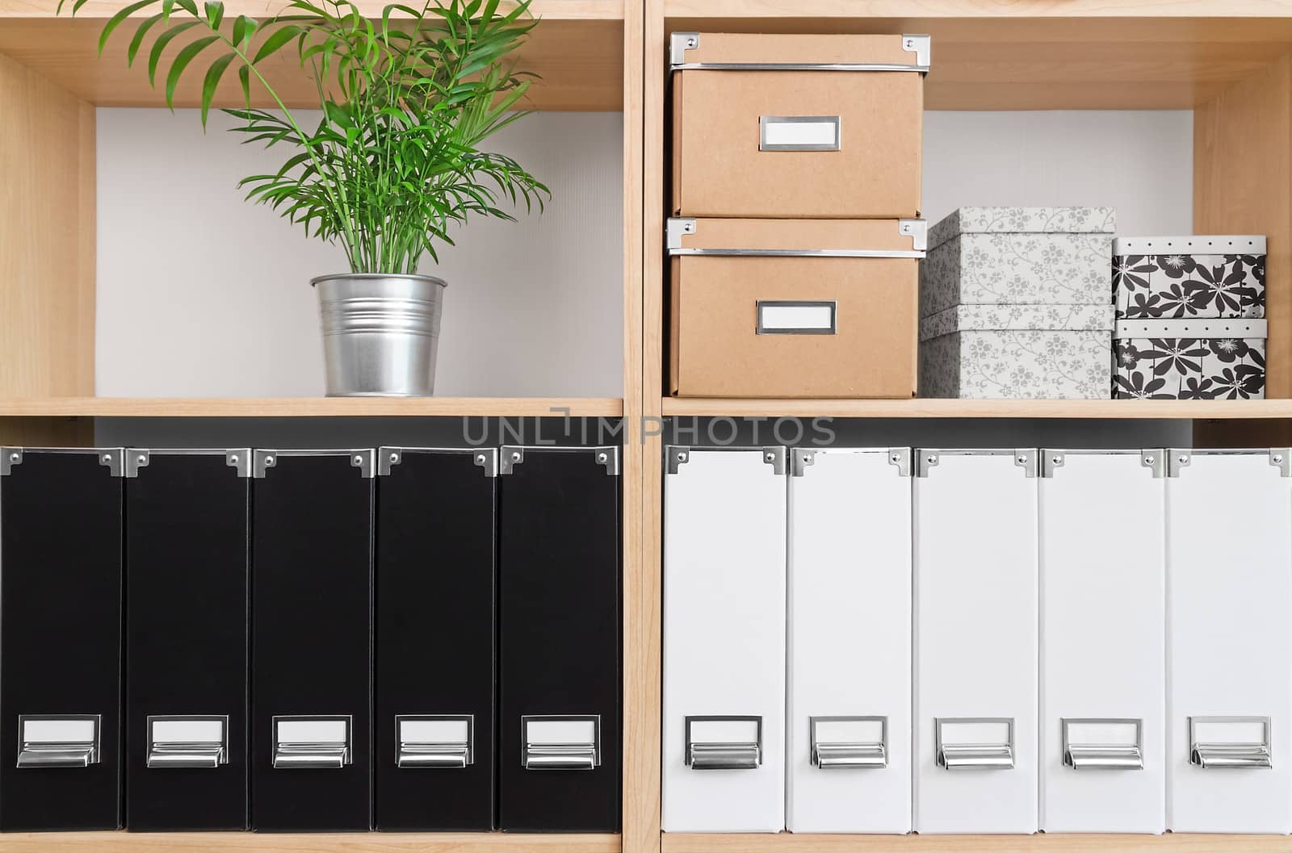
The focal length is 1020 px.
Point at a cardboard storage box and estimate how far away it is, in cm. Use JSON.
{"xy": [798, 125], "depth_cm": 81.2}
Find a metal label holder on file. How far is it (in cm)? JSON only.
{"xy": [58, 740], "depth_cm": 80.2}
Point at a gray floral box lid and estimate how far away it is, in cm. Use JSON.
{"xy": [1018, 318], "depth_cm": 87.9}
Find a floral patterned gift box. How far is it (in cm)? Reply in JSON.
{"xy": [1018, 257], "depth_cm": 88.2}
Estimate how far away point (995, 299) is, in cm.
88.1
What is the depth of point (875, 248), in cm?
81.5
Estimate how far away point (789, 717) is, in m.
0.812
